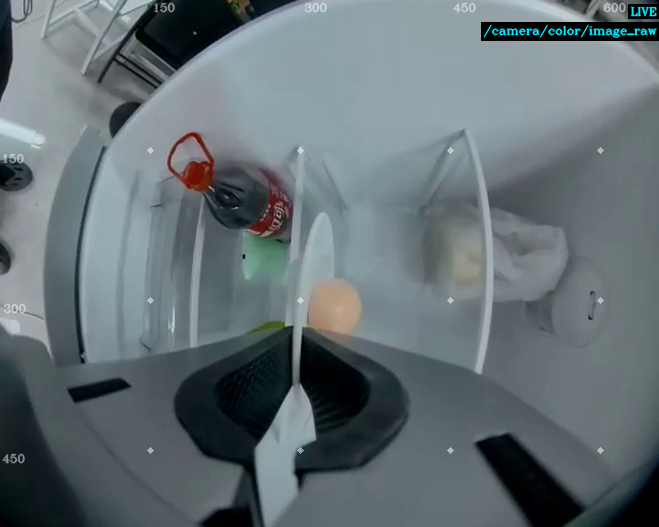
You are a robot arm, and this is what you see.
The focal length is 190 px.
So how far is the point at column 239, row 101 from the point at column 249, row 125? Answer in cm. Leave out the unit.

4

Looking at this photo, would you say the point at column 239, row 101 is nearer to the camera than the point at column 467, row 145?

Yes.

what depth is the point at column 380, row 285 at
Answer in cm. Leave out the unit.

46

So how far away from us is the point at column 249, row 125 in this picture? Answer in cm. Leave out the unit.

16

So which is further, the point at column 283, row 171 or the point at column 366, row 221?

point at column 366, row 221

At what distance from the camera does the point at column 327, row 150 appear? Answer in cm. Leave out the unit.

22

